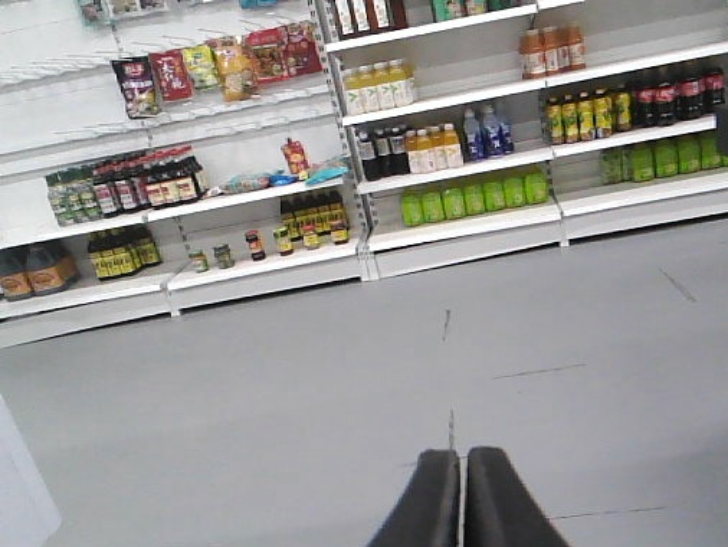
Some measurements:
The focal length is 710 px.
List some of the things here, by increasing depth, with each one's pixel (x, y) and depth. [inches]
- orange bottle: [531, 49], 121.8 in
- white metal shelf: [699, 125], 122.3 in
- white metal shelf: [489, 92], 122.4 in
- orange bottle: [574, 39], 122.4 in
- yellow bottle: [423, 143], 123.8 in
- white metal shelf: [530, 153], 126.3 in
- snack bag: [134, 75], 127.9 in
- snack bag: [174, 81], 129.1 in
- green bottle: [688, 146], 129.6 in
- small jar: [252, 238], 130.2 in
- green bottle: [666, 161], 131.0 in
- green bottle: [642, 161], 131.1 in
- white metal shelf: [383, 239], 131.3 in
- green bottle: [474, 197], 131.9 in
- green bottle: [412, 206], 132.1 in
- small jar: [197, 258], 132.2 in
- white metal shelf: [88, 290], 134.8 in

